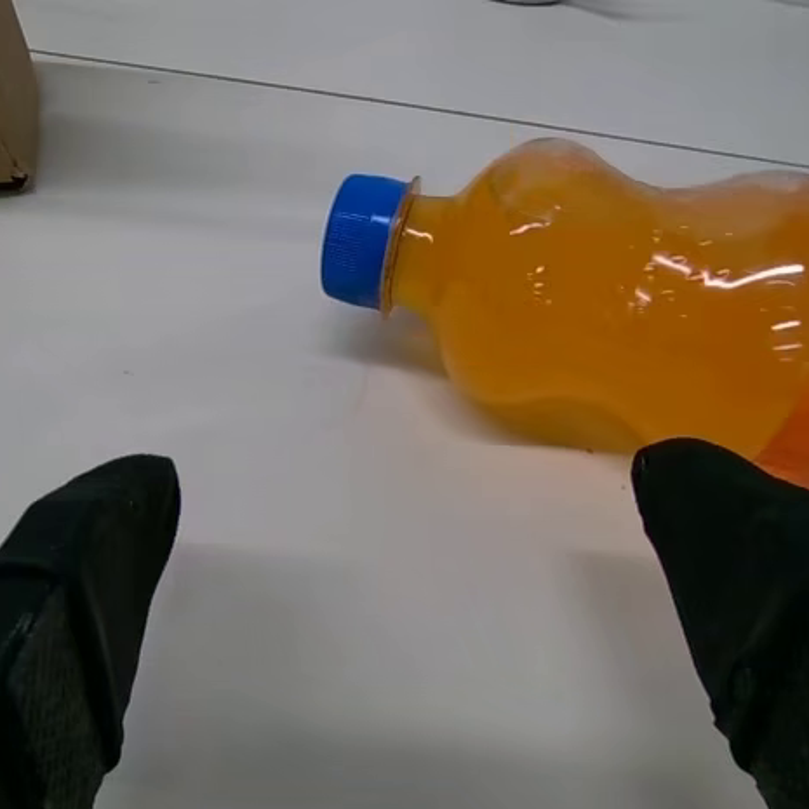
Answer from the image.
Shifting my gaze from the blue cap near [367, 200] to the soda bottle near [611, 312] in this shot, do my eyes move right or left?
Right
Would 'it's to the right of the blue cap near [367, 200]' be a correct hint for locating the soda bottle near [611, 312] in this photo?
Yes
